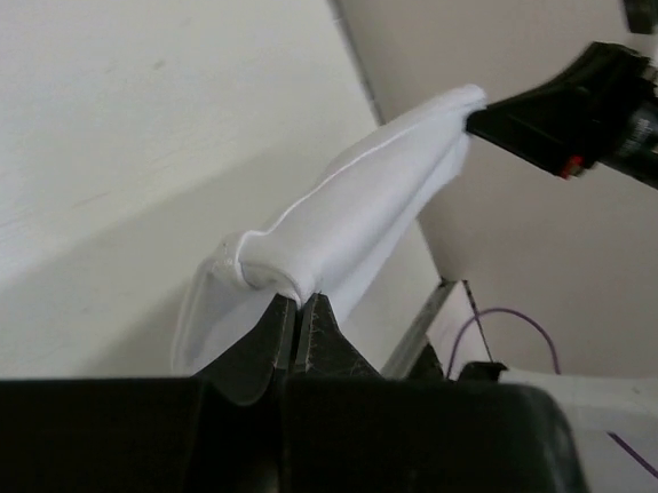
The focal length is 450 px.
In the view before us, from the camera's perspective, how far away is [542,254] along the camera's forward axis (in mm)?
814

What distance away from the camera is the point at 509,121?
0.370 m

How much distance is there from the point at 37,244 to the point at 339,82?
1.675 feet

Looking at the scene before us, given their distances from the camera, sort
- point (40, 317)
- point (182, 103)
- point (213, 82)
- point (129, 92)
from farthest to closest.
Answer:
point (213, 82) > point (182, 103) > point (129, 92) > point (40, 317)

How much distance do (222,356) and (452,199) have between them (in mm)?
820

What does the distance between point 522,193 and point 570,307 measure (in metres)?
0.234

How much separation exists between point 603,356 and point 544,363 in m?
0.109

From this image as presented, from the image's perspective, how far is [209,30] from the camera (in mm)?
510

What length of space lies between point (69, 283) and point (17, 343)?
5.7 cm

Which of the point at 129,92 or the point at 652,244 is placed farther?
the point at 652,244

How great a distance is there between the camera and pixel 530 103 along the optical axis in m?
0.362

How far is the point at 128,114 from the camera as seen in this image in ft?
1.354

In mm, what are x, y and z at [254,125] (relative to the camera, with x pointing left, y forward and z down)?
(90, 542, -146)

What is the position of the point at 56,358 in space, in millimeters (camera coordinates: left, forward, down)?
(208, 335, 86)

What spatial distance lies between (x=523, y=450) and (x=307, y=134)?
0.615 meters

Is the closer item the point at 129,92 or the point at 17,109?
the point at 17,109

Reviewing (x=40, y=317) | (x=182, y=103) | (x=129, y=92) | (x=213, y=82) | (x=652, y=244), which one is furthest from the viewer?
(x=652, y=244)

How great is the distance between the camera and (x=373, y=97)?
30.98 inches

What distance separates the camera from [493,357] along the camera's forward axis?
3.158 ft

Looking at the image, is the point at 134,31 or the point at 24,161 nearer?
the point at 24,161

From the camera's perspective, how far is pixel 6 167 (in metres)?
0.328

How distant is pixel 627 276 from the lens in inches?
29.64

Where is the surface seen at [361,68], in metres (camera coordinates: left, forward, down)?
(-0.055, 0.771, -0.305)
